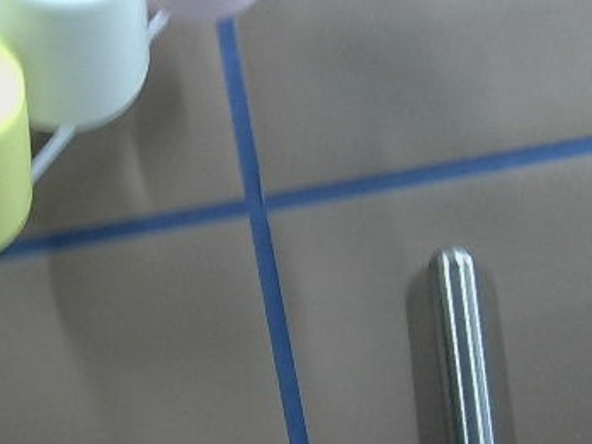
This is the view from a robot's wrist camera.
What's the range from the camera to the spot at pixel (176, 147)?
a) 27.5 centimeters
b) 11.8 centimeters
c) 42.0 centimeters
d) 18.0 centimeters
c)
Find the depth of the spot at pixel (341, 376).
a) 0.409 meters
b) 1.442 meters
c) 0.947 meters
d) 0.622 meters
a)
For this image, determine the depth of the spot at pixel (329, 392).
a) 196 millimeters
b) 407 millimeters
b)
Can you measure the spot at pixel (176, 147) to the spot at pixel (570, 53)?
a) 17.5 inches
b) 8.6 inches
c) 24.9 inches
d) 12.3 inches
b)
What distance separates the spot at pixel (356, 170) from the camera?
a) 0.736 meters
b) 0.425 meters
b)
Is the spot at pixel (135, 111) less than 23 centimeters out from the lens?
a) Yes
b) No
b)
